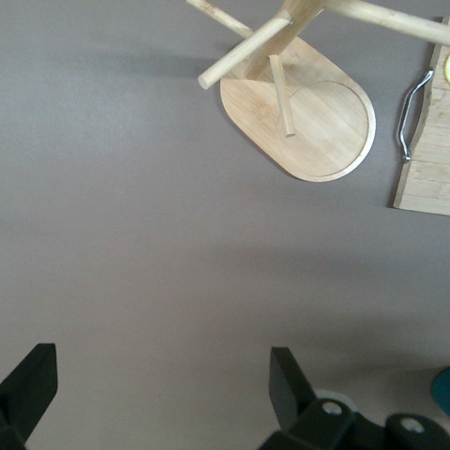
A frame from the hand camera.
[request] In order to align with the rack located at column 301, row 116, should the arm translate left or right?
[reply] Right.
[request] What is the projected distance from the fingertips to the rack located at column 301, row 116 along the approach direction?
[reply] 324 mm.
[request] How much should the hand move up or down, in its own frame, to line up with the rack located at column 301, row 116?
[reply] Up 181 mm.
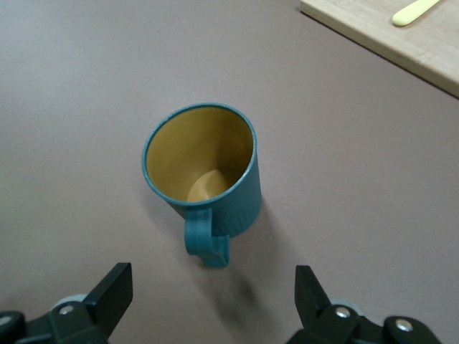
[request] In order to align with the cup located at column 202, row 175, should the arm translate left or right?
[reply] Left.
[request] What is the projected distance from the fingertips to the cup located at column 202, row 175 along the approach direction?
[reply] 118 mm.
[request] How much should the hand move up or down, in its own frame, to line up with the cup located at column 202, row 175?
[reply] Up 51 mm.
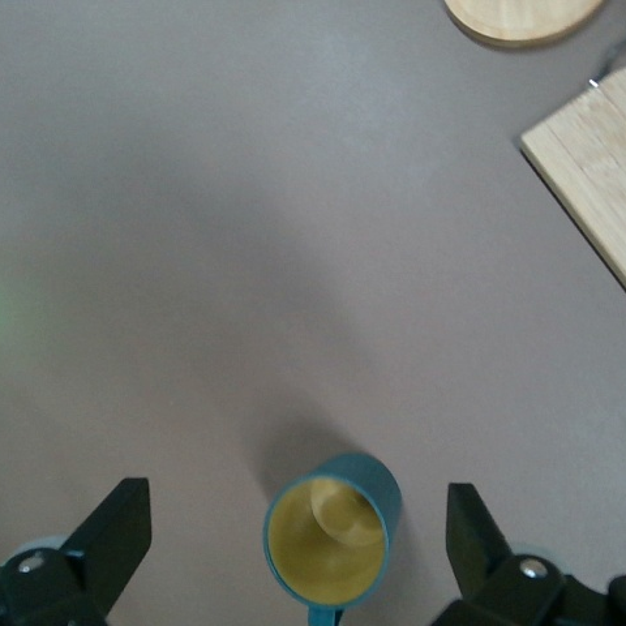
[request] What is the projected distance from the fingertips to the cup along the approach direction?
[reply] 197 mm.
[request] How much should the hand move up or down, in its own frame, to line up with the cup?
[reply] Down 123 mm.
